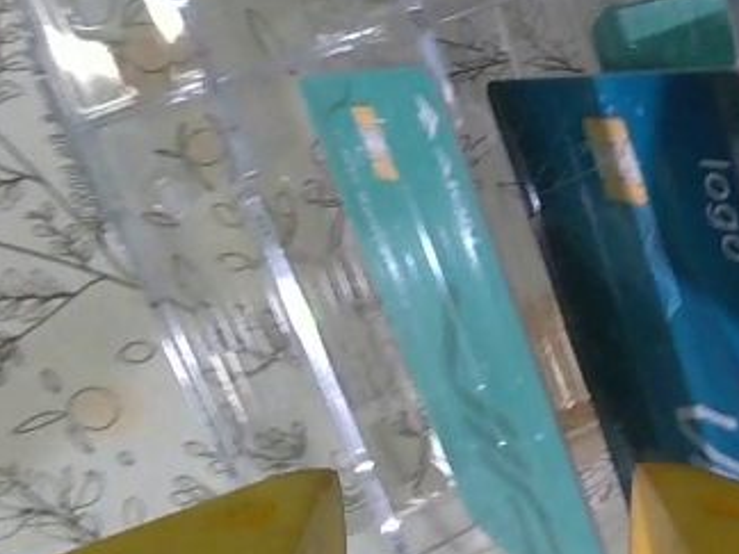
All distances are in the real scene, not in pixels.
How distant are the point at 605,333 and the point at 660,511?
4.3 centimetres

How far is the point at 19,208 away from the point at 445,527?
0.350 feet

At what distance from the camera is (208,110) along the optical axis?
0.166 metres

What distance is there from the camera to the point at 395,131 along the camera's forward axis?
0.361 ft

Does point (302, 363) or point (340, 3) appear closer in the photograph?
point (340, 3)

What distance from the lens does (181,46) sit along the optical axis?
0.534ft

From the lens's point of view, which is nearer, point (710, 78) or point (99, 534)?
point (710, 78)

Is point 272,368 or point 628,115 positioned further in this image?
point 272,368

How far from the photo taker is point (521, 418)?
0.116 m

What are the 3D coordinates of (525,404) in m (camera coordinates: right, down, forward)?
(0.020, 0.016, 0.112)

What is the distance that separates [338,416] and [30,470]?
0.193 ft

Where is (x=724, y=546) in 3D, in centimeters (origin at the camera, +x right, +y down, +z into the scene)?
(2.9, 2.2, 7.2)

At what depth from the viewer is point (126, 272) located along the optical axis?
17.4cm

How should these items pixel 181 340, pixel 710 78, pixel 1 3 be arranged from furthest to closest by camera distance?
pixel 181 340
pixel 1 3
pixel 710 78

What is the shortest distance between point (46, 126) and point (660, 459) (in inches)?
4.67

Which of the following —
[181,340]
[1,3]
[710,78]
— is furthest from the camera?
[181,340]

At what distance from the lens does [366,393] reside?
186 mm

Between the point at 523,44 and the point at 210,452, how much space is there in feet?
0.331

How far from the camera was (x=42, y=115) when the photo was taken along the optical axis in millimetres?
164

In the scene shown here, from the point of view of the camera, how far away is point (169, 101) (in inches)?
6.52

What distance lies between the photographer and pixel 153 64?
164 millimetres

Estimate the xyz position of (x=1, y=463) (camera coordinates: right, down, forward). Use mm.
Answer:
(-69, 35, 182)
